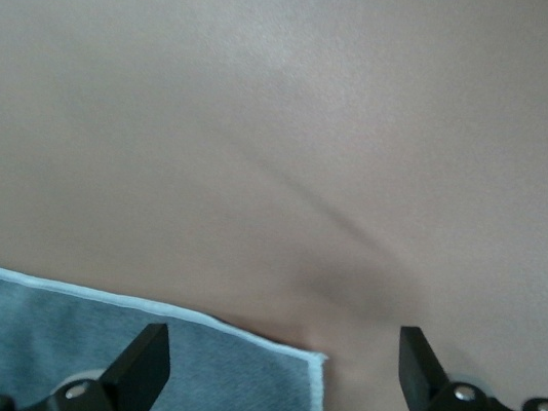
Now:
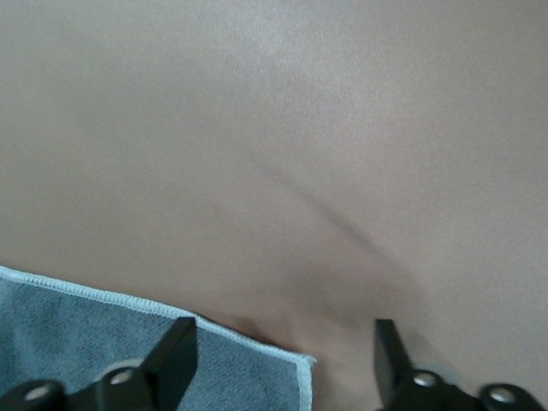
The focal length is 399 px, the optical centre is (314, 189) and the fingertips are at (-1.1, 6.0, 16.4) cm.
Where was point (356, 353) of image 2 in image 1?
[366, 350]
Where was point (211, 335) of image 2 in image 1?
[225, 335]
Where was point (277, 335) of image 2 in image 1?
[289, 334]
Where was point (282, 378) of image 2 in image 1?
[294, 374]
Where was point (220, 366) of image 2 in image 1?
[233, 364]
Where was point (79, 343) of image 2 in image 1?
[97, 345]
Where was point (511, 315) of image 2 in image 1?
[506, 313]
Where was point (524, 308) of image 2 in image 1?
[516, 305]
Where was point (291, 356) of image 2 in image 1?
[304, 353]
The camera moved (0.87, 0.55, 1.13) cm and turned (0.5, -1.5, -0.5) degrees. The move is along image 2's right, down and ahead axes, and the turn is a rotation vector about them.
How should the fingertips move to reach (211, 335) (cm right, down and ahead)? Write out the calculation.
Match in image 1: (225, 335)
Lens distortion: small
Corrected for the turn = (225, 335) rotated by (-0.5, 1.5, 0.5) degrees = (234, 337)
Parallax in x = 234 - 211 = 23 px
Pixels from centre = 234 - 314 = -80 px
Depth = (focal length × move right - pixels from centre × move ahead) / parallax = (399 × 0.87 - (-80) × 1.13) / 23 = (347.13 - (-90.4)) / 23 = 437.53 / 23 = 19.0 cm
Right of the camera = (x - centre x) × depth / focal length = (211 - 314) × 19.0 / 399 = -4.9 cm
Down from the camera = (y - centre y) × depth / focal length = (335 - 189) × 19.0 / 399 = 7.0 cm
From the fingertips = (right, down, depth) - fingertips = (-4.9, 7.0, 19.0) - (-1.1, 6.0, 16.4) = (-3.8, 1.0, 2.6) cm
Is that point where the fingertips would close? no
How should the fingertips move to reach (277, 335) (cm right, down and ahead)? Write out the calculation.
Match in image 1: (289, 334)
Lens distortion: small
Corrected for the turn = (289, 334) rotated by (-0.5, 1.5, 0.5) degrees = (298, 338)
Parallax in x = 298 - 277 = 21 px
Pixels from centre = 298 - 314 = -16 px
Depth = (focal length × move right - pixels from centre × move ahead) / parallax = (399 × 0.87 - (-16) × 1.13) / 21 = (347.13 - (-18.08)) / 21 = 365.21 / 21 = 17.4 cm
Right of the camera = (x - centre x) × depth / focal length = (277 - 314) × 17.4 / 399 = -1.6 cm
Down from the camera = (y - centre y) × depth / focal length = (335 - 189) × 17.4 / 399 = 6.4 cm
From the fingertips = (right, down, depth) - fingertips = (-1.6, 6.4, 17.4) - (-1.1, 6.0, 16.4) = (-0.5, 0.4, 1.0) cm
Is that point where the fingertips would close? maybe
